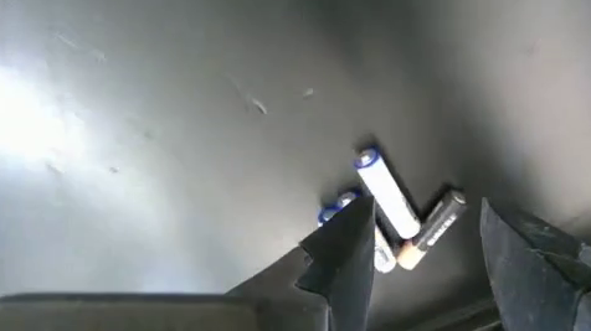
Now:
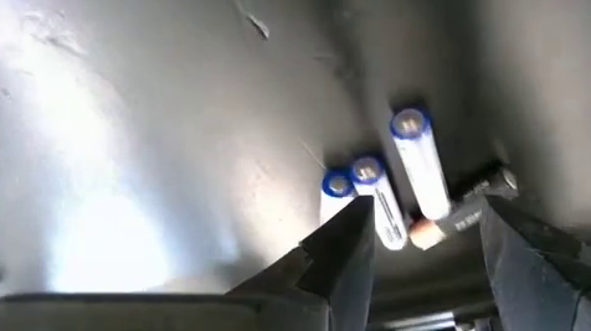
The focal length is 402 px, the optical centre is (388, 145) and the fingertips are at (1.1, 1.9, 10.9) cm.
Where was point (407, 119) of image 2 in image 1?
[364, 156]
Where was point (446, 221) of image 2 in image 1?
[421, 241]
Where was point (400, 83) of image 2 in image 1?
[357, 131]
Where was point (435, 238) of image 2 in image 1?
[417, 257]
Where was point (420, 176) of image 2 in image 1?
[387, 202]
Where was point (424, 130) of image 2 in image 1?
[378, 162]
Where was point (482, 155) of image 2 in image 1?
[437, 182]
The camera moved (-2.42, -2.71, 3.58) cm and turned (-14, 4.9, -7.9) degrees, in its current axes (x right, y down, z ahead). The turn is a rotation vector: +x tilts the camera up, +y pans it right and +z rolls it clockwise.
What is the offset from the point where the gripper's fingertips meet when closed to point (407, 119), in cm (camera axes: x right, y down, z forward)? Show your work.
Same point in image 1: (364, 156)
Lens distortion: small
With the camera's turn undone = (364, 156) rotated by (14, -4.9, 7.9) degrees = (334, 50)
Shift in x = 334 - 407 = -73 px
Pixels from centre = 334 - 388 = -54 px
Depth = (focal length * move right - pixels from centre * move ahead) / shift = (402 * (-2.42) - (-54) * 3.58) / (-73) = (-972.84 - (-193.32)) / (-73) = -779.52 / (-73) = 10.7 cm
Right of the camera = (x - centre x) * depth / focal length = (407 - 388) * 10.7 / 402 = 0.5 cm
Down from the camera = (y - centre y) * depth / focal length = (119 - 145) * 10.7 / 402 = -0.7 cm
From the fingertips = (right, down, depth) - fingertips = (0.5, -0.7, 10.7) - (1.1, 1.9, 10.9) = (-0.6, -2.6, -0.2) cm
Between the fingers? no
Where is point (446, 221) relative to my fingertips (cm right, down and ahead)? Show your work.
Same point in image 1: (421, 241)
Lens distortion: small
With the camera's turn undone = (421, 241) rotated by (14, -4.9, 7.9) degrees = (380, 142)
Shift in y = 142 - 221 = -79 px
Pixels from centre = 142 - 145 = -3 px
Depth = (focal length * move down - pixels from centre * move ahead) / shift = (402 * (-2.71) - (-3) * 3.58) / (-79) = (-1089.42 - (-10.74)) / (-79) = -1078.68 / (-79) = 13.7 cm
Right of the camera = (x - centre x) * depth / focal length = (446 - 388) * 13.7 / 402 = 2.0 cm
Down from the camera = (y - centre y) * depth / focal length = (221 - 145) * 13.7 / 402 = 2.6 cm
From the fingertips = (right, down, depth) - fingertips = (2.0, 2.6, 13.7) - (1.1, 1.9, 10.9) = (0.9, 0.7, 2.8) cm
Between the fingers? no
